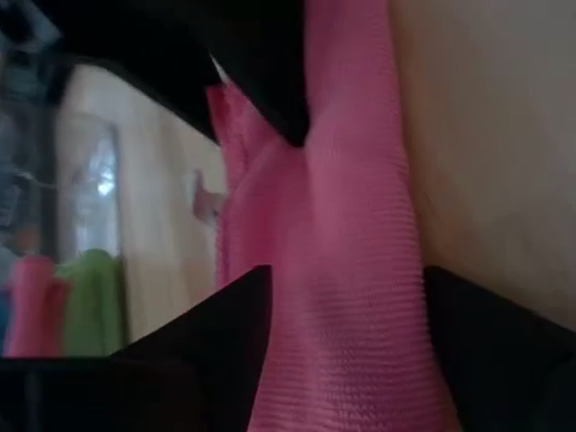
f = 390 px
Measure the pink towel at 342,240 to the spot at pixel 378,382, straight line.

40 mm.

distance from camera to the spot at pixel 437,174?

107 mm.

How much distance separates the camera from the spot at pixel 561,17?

85 mm.

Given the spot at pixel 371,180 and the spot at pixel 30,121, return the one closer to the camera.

The spot at pixel 371,180.

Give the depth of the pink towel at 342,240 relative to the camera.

115 mm.

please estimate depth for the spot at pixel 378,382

101 mm.

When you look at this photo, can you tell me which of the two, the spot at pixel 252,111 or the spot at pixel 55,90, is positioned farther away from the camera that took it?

The spot at pixel 55,90.

